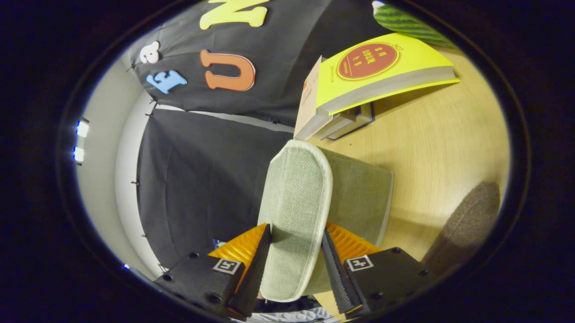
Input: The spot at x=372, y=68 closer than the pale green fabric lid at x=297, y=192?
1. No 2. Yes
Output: 1
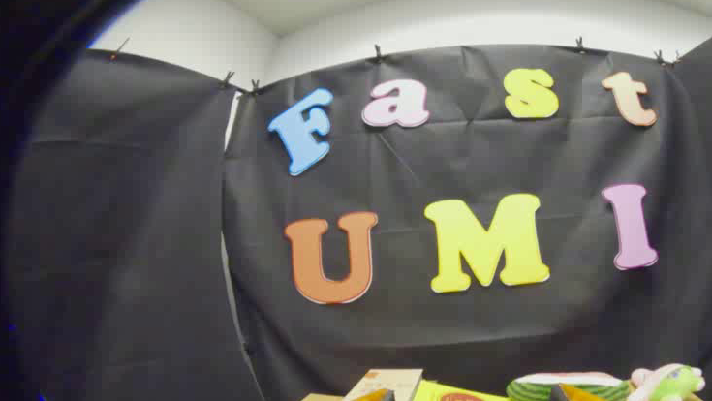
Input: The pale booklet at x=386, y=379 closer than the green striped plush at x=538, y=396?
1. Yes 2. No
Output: 2
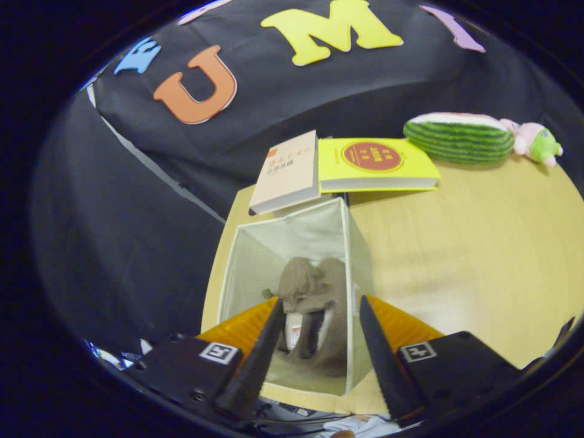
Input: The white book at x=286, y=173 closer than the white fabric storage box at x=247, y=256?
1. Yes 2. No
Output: 2
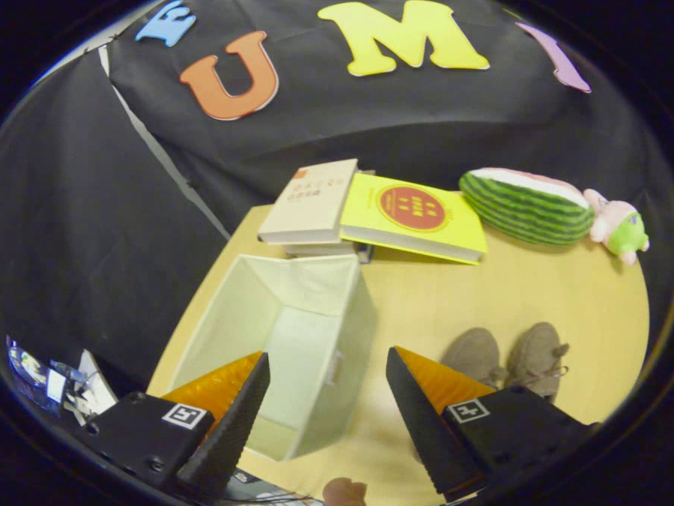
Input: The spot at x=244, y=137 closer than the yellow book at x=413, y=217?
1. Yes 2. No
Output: 2
